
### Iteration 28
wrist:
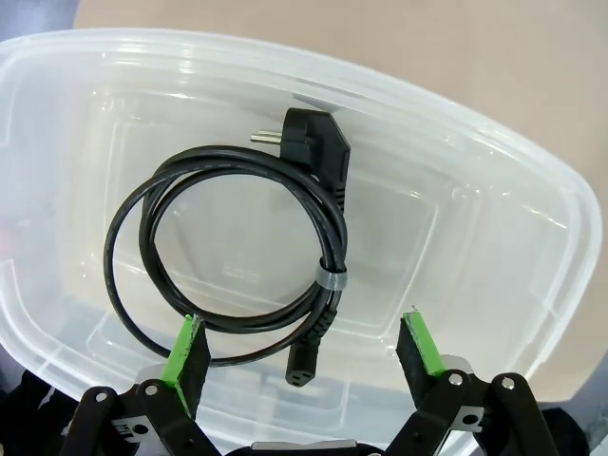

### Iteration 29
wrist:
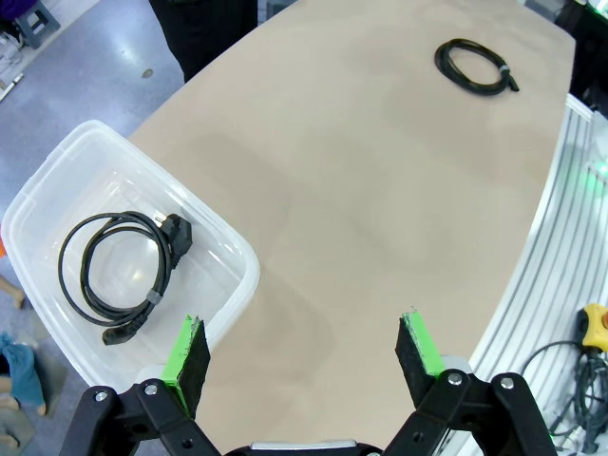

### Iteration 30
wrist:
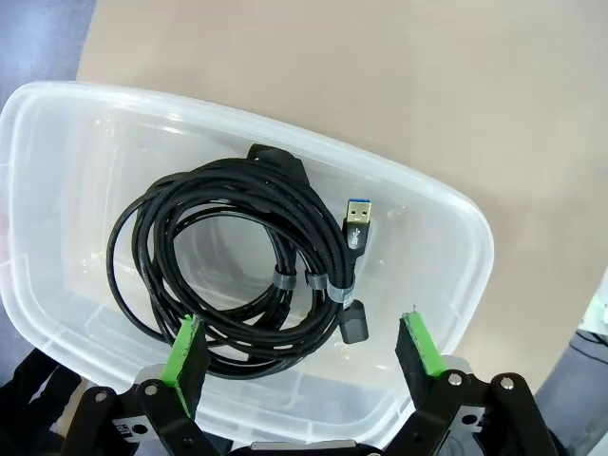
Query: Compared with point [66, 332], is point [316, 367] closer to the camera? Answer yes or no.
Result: No.
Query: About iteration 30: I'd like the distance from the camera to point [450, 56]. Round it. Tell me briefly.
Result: The distance between the lens and point [450, 56] is 24 centimetres.
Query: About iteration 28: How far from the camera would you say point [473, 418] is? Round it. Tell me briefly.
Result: The z-distance from the camera to point [473, 418] is 9 centimetres.
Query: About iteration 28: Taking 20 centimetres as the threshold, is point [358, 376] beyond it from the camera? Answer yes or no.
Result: Yes.
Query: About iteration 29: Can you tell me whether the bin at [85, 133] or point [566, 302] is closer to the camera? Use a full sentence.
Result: Comparing how far the bin at [85, 133] and point [566, 302] are from the camera, the nearer is the bin at [85, 133].
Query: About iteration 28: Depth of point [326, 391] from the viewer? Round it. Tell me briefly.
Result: Point [326, 391] lies at roughly 24 centimetres from the camera.
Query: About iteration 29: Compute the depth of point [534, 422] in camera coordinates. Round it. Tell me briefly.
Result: The depth at point [534, 422] is 7 centimetres.
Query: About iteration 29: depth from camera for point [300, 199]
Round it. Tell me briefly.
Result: The z-distance from the camera to point [300, 199] is 45 centimetres.
